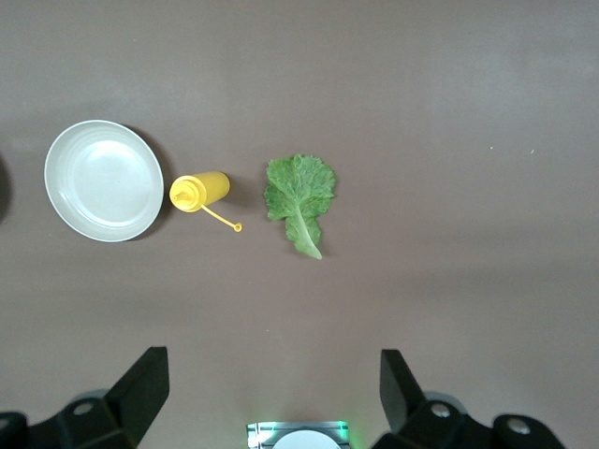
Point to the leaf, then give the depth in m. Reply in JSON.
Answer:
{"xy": [299, 193], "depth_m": 0.580}

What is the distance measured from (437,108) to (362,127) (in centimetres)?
11.9

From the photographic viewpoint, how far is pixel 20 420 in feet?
0.374

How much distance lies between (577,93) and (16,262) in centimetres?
98.7

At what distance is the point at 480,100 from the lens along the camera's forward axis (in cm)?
55.8

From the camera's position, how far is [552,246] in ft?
1.979

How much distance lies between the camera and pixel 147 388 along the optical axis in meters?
0.129

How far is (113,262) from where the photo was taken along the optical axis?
0.645m

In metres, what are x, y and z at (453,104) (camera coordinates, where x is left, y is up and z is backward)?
(-0.236, 0.190, -0.561)

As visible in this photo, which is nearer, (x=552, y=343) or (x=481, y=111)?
(x=481, y=111)

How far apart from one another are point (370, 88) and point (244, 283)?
15.25 inches

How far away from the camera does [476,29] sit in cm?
53.7

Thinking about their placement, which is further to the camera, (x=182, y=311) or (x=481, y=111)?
(x=182, y=311)

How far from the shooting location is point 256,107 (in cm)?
57.5

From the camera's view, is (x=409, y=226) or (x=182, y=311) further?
(x=182, y=311)

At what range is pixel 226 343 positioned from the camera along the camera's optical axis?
0.670 metres

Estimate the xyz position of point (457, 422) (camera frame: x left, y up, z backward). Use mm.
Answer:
(-43, -54, -99)

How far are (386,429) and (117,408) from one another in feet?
2.328
